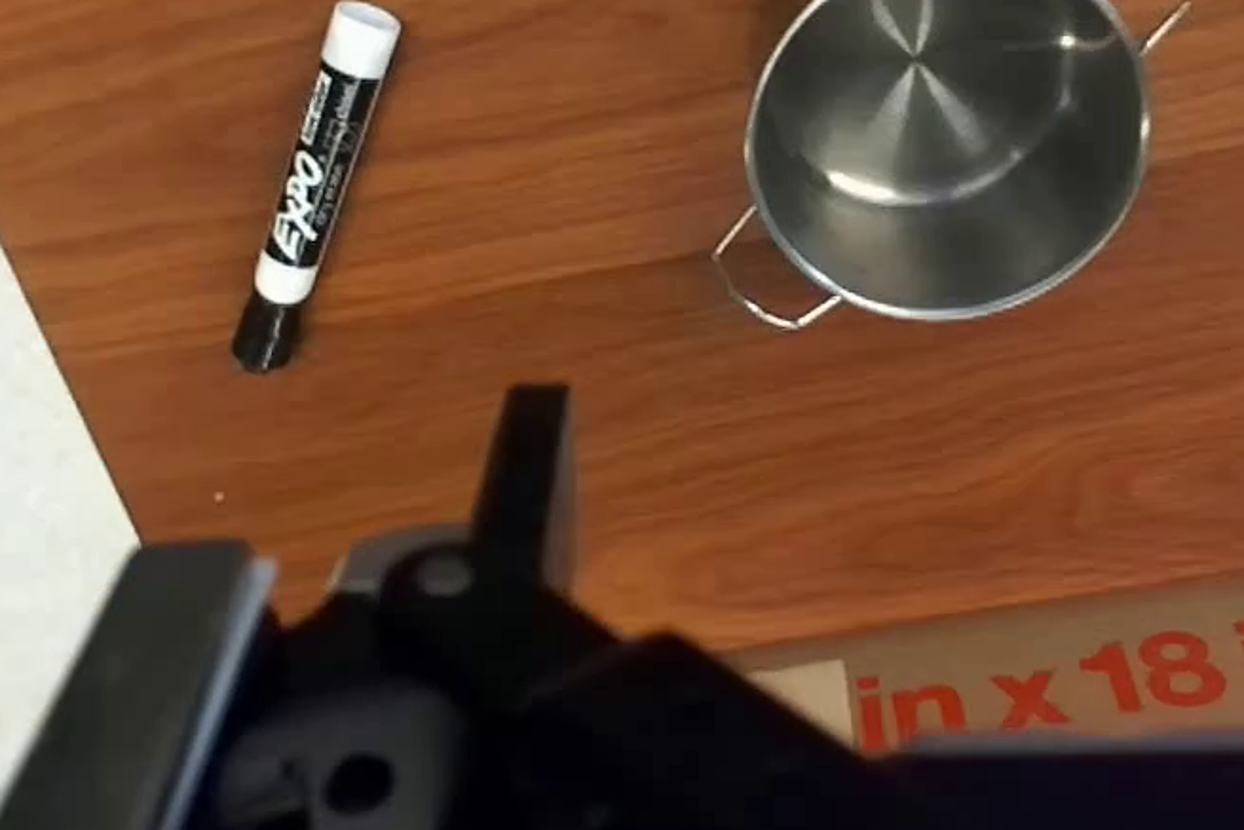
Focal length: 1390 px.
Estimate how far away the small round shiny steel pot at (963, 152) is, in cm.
35.4
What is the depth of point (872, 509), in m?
0.454
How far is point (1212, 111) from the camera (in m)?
0.393
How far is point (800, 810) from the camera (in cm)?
8.2
